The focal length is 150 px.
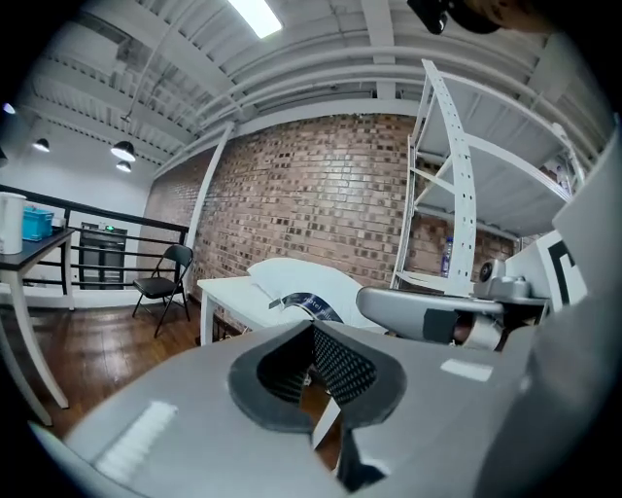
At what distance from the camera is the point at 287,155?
127.2 centimetres

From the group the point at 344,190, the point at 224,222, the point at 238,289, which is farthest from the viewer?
the point at 224,222

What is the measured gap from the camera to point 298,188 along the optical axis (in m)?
1.179

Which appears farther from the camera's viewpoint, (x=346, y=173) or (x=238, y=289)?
(x=346, y=173)

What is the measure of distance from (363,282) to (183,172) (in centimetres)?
379.7

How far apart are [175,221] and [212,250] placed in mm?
1560

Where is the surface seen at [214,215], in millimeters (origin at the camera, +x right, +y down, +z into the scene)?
(-1178, -408, 1592)

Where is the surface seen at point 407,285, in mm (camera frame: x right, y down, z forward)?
(601, 228, 796)

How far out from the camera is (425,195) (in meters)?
0.640

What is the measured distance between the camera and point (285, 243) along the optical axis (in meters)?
1.166

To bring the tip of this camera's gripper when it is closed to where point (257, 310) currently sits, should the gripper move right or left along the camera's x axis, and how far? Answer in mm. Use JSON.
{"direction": "left", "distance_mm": 219}

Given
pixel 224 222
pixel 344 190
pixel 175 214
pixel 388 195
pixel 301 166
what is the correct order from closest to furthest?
pixel 388 195, pixel 344 190, pixel 301 166, pixel 224 222, pixel 175 214

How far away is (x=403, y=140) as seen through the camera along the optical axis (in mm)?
886

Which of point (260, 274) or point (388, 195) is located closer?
point (260, 274)

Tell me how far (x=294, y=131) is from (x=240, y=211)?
100.7 centimetres

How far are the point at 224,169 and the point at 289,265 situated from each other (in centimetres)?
181.4

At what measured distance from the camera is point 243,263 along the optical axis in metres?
1.317

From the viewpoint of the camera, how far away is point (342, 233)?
1005mm

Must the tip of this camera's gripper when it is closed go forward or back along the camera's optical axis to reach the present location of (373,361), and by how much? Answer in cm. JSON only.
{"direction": "back", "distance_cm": 5.3}

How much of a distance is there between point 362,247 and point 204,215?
1.955 m

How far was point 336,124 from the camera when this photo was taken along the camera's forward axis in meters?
1.111

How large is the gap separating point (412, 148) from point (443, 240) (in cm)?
66.7

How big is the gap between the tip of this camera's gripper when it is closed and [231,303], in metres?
0.574

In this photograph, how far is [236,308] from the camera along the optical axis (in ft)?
1.707

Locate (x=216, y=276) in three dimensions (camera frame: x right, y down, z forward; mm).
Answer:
(-1050, 313, 1460)

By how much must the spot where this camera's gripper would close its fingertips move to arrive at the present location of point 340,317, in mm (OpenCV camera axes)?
(64, 111, 218)
